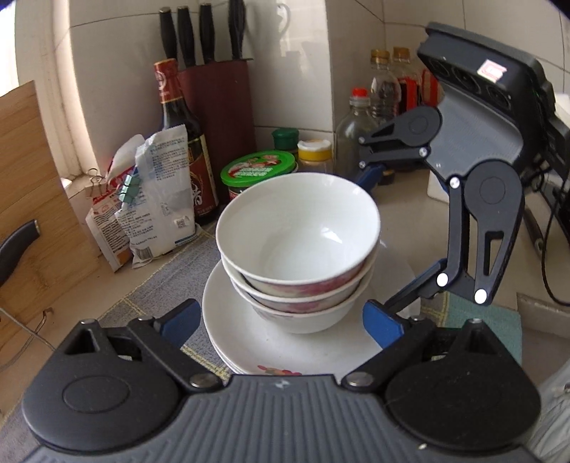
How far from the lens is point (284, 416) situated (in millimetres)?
45

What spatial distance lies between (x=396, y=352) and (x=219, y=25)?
0.487m

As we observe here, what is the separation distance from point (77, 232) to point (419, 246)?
37.3 centimetres

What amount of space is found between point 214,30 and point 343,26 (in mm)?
207

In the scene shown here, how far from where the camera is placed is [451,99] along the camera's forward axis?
0.107 meters

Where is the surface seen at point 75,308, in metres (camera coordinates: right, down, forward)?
(-0.211, 0.071, 0.203)

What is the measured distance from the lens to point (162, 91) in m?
0.281

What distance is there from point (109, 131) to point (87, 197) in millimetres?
120

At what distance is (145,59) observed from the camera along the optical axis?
1.065 ft

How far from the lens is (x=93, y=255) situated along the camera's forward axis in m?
0.266

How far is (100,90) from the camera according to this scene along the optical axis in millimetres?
288

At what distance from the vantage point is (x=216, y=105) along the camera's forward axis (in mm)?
358

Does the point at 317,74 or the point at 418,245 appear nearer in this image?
the point at 418,245

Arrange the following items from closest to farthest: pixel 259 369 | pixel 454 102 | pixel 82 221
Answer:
pixel 454 102, pixel 259 369, pixel 82 221

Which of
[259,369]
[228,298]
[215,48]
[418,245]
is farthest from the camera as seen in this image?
[215,48]

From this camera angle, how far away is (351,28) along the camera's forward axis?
0.320 m

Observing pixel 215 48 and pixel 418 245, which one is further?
pixel 215 48

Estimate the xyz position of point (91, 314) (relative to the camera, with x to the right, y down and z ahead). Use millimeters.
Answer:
(-182, 72, 198)

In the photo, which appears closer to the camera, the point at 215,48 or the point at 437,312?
the point at 437,312

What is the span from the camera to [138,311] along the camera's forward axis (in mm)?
201

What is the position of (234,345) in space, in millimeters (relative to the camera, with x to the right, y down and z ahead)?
(-32, 73, 169)

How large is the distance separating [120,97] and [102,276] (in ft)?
0.926

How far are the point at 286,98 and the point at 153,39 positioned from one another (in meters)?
0.264
